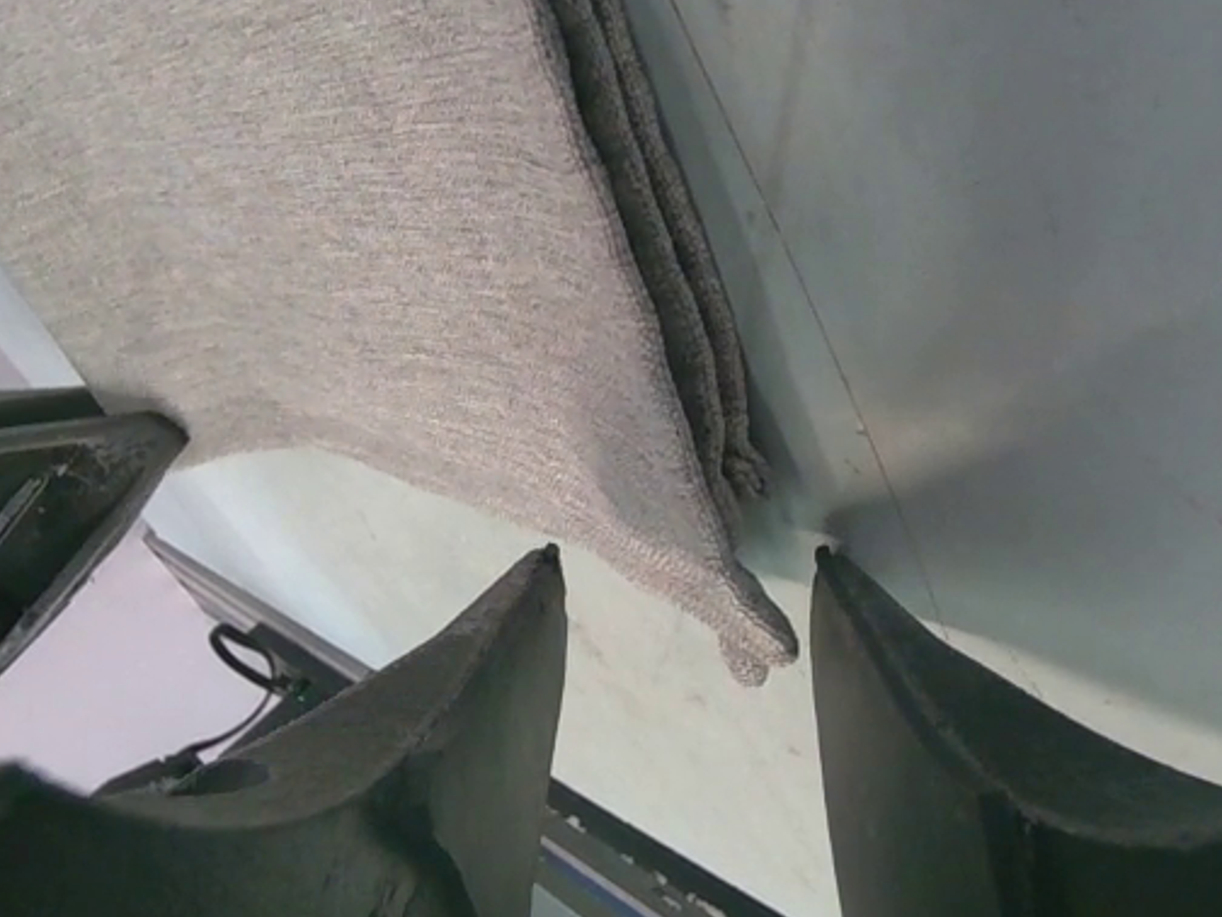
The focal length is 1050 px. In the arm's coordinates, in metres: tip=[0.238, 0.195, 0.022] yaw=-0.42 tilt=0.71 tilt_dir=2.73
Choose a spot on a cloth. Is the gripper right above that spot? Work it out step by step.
Cloth: pixel (284, 122)
Going straight down, the gripper lands at: (688, 572)
Offset right in the picture ~ -0.089 m
Offset up in the picture ~ 0.032 m
Picture right, in the arm's axes = (cos(yaw), sin(yaw)) = (cos(-0.42), sin(-0.42)) = (0.913, -0.408)
Picture up, in the arm's axes = (-sin(yaw), cos(yaw)) = (0.408, 0.913)
Move = offset right * picture right + offset up * picture up = -0.089 * (0.913, -0.408) + 0.032 * (0.408, 0.913) = (-0.068, 0.066) m
New position = tip + move = (0.238, 0.195) + (-0.068, 0.066) = (0.170, 0.261) m
Distance to move = sqrt((-0.068)**2 + 0.066**2) = 0.095 m
Lined up (within 0.02 m)? 0.095 >= 0.02, so no
